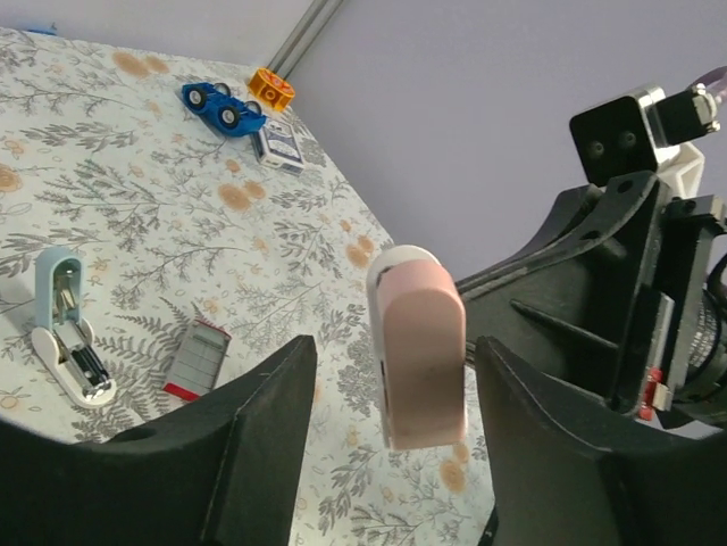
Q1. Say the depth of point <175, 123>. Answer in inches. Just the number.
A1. 23.3

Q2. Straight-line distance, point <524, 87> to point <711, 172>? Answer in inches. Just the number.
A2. 10.9

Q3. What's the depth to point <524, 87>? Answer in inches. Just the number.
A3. 27.1

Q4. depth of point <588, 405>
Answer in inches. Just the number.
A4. 3.4

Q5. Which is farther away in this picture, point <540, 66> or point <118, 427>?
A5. point <540, 66>

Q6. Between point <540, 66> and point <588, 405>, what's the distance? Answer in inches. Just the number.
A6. 27.4

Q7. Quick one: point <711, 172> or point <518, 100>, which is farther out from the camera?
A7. point <518, 100>

